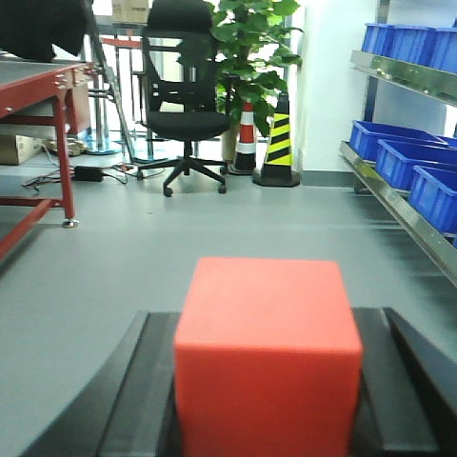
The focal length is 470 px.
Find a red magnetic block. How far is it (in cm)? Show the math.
Position in the image: (268, 347)
Edge pixels: (175, 357), (361, 357)
Apparent span = 361 - 175 = 186 px
True span ~ 3.2 cm
Distance from the camera = focal length * true span / apparent span = 470 * 3.2 / 186 = 8.1 cm
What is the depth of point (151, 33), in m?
3.09
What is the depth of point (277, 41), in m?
3.56
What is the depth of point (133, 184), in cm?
314.0
